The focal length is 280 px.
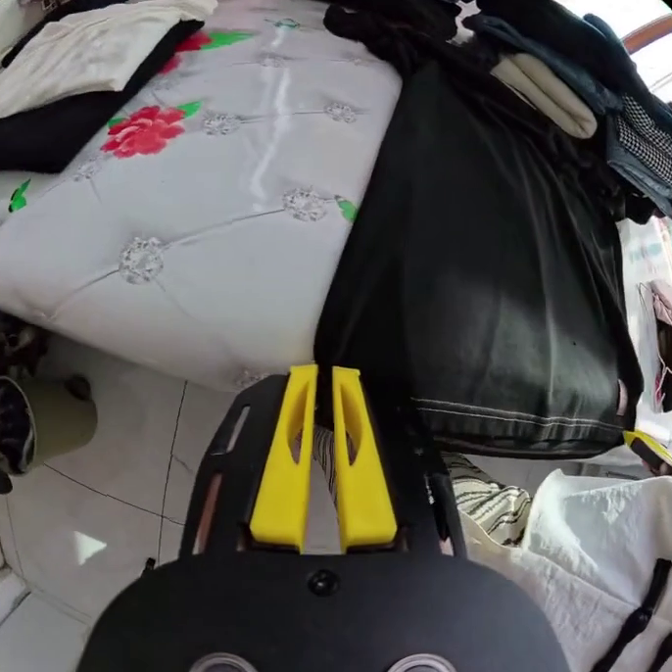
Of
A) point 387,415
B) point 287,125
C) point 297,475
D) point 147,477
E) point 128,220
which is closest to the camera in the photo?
point 297,475

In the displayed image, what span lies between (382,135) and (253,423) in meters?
0.29

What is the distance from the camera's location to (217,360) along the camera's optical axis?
0.17 metres

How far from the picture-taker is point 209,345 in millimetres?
171

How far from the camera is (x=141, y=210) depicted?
0.16 meters

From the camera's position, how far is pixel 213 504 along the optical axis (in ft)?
0.20

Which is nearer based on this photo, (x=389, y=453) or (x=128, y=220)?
(x=389, y=453)

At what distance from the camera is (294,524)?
2.23 inches

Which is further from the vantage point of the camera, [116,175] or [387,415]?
[116,175]

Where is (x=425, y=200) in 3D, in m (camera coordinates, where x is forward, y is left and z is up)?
(0.223, -0.079, 0.121)

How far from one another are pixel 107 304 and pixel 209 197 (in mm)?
104

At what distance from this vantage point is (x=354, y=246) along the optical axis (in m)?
0.20

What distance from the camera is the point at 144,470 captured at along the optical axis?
0.70 m

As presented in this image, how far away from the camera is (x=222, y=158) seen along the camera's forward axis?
0.607 feet

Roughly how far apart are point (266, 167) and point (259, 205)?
0.04 metres

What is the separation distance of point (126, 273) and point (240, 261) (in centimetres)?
8.0

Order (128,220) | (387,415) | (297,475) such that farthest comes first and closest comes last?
1. (128,220)
2. (387,415)
3. (297,475)

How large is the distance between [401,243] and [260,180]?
0.12 meters

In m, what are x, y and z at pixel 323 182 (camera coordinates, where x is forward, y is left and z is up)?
(0.205, 0.009, 0.124)

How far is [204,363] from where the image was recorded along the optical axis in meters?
0.18

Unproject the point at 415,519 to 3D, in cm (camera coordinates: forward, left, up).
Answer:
(5.8, -2.1, -4.6)

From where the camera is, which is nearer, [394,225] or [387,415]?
[387,415]

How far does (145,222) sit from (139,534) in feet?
3.38
